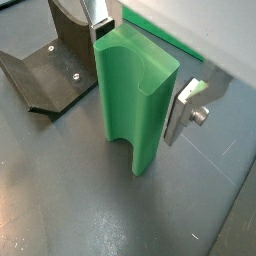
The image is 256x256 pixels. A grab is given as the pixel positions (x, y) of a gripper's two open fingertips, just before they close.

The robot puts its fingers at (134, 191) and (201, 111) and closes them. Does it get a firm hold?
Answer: No

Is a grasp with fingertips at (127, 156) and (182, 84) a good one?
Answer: Yes

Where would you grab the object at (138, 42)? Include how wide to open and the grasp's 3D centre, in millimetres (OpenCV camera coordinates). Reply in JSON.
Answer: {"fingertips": [[125, 152], [181, 85]], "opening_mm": 73, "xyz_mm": [26, -9, 129]}

